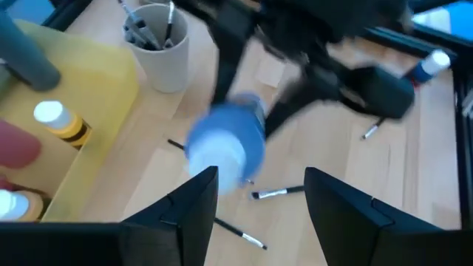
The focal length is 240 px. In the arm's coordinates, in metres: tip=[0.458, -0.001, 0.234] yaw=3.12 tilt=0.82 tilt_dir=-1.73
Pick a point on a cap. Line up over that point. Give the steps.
Cap: at (221, 151)
Going straight down, the gripper lands at: (223, 226)
Gap right in the picture ~ -0.018 m
Gap up in the picture ~ 0.015 m
Picture right, in the arm's axes = (cos(yaw), sin(yaw)) = (cos(3.12), sin(3.12)) = (-1.000, 0.022)
Picture up, in the arm's axes = (-sin(yaw), cos(yaw)) = (-0.022, -1.000)
Move = gap right * picture right + gap up * picture up = -0.018 * (-1.000, 0.022) + 0.015 * (-0.022, -1.000) = (0.018, -0.015) m
New position = tip + move = (0.458, -0.001) + (0.018, -0.015) = (0.476, -0.016) m
Length of the move = sqrt(0.018**2 + (-0.015)**2) = 0.023 m
Already lined up (within 0.02 m)? 0.023 >= 0.02, so no
